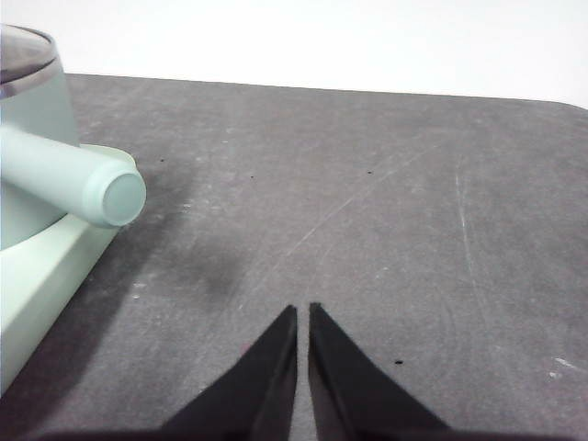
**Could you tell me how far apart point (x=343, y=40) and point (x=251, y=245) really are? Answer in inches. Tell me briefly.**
About 17.8 inches.

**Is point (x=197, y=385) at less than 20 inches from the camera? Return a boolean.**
true

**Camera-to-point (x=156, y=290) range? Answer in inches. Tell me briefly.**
11.4 inches.

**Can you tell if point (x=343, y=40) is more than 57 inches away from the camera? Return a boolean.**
false

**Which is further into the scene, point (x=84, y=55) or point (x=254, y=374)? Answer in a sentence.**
It would be point (x=84, y=55).

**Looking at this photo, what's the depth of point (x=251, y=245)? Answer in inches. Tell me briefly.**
Roughly 13.3 inches from the viewpoint.

